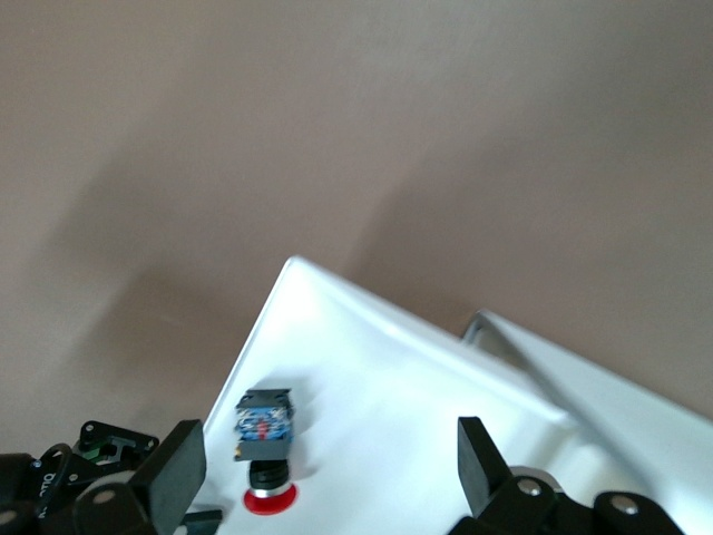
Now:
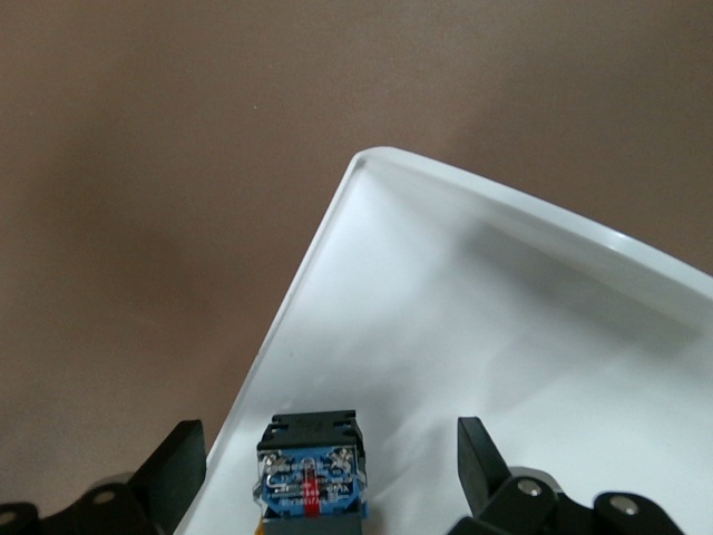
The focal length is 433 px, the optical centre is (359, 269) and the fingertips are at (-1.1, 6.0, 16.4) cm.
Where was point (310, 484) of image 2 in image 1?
[261, 425]
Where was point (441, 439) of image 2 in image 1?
[339, 405]
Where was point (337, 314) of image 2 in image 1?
[284, 337]
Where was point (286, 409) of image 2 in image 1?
[253, 387]
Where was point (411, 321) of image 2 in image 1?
[322, 346]
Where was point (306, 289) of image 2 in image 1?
[263, 327]
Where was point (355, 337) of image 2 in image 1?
[294, 349]
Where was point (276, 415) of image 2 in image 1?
[248, 390]
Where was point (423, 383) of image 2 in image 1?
[328, 377]
